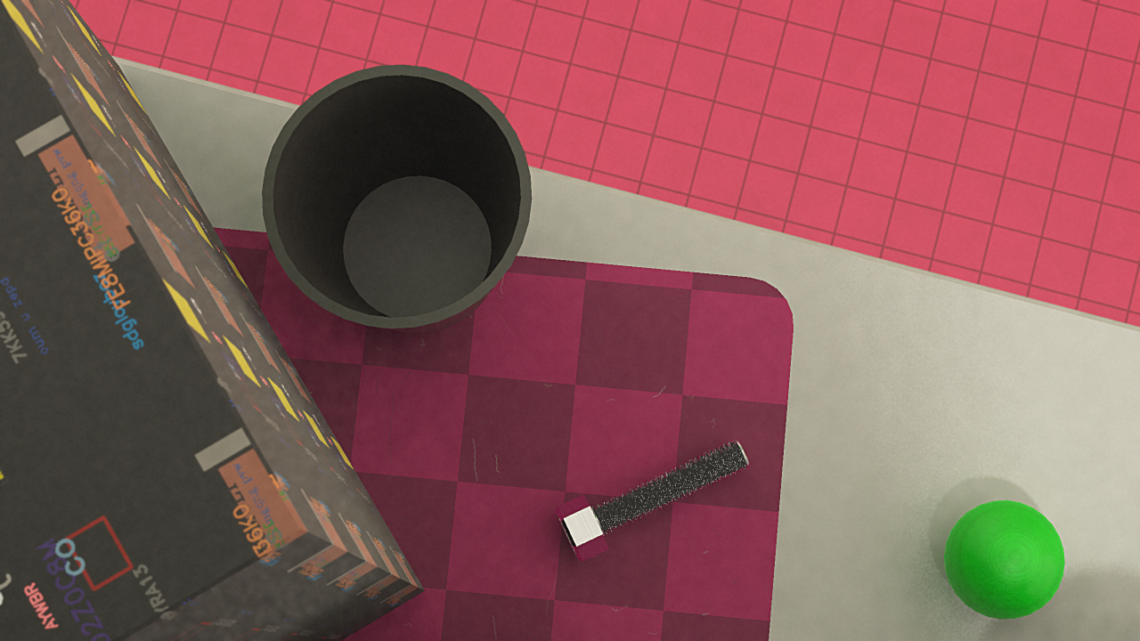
### Camera distance of the cup at (397,198)?
(A) 37.0 centimeters (B) 66.2 centimeters (C) 118.4 centimeters
B

### How far is the bolt at (655,494) from me, looking through this camera?
(A) 90.9 centimeters (B) 129.5 centimeters (C) 184.4 centimeters (D) 63.9 centimeters
D

### Less than 30 centimeters from the camera: is that where the surface at (1108,610) is?
(A) Yes (B) No
B

### Please tell me the depth of the ball at (1004,559) as seen from the camera.
(A) 32.7 centimeters (B) 61.4 centimeters
B

### I want to know how far the surface at (366,512) is from the camera.
(A) 58.1 centimeters (B) 40.0 centimeters
A

### How far apart, point to point, are the bolt at (655,494) and the cup at (397,198)?
(A) 6.2 centimeters (B) 3.2 centimeters (C) 1.6 centimeters (D) 12.1 centimeters
D

### In three-dimensional space, how far apart are the surface at (366,512) and the ball at (1004,559)?
(A) 87.4 centimeters (B) 39.9 centimeters (C) 18.2 centimeters
C

### How much distance lies between the surface at (371,298) and the surface at (224,390), point to point?
(A) 74.3 centimeters (B) 46.3 centimeters (C) 28.8 centimeters
C

